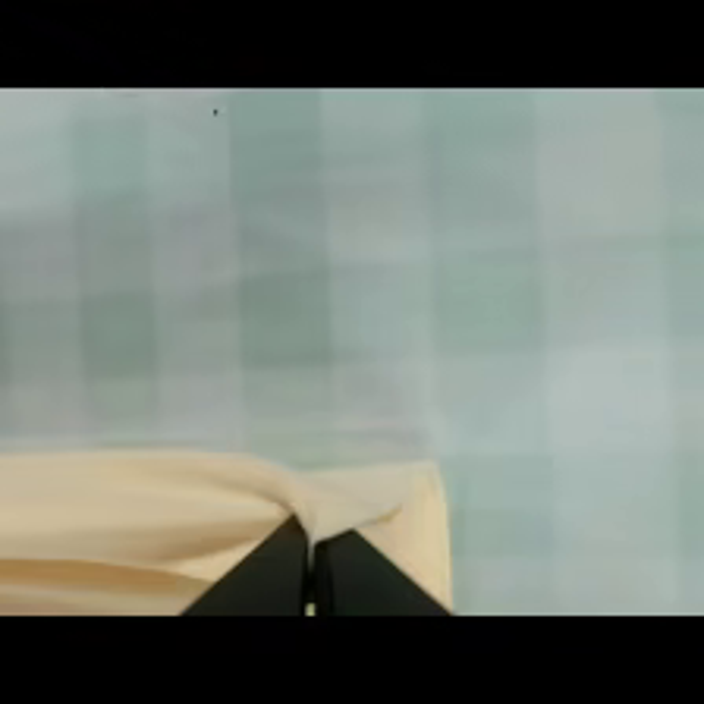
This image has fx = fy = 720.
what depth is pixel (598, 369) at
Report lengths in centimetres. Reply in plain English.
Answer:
Relative to the camera, pixel (598, 369) sits at a depth of 24.9 centimetres.
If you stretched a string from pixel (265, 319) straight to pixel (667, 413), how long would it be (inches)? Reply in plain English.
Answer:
Going straight from pixel (265, 319) to pixel (667, 413) covers 5.9 inches.
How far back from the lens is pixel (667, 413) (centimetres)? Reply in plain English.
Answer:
Pixel (667, 413) appears at a camera distance of 24.1 centimetres.
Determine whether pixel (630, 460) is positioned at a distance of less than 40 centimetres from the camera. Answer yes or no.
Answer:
Yes
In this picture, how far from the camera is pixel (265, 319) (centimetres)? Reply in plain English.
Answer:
Looking through the camera, pixel (265, 319) is about 29.1 centimetres away.
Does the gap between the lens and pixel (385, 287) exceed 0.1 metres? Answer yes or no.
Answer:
Yes
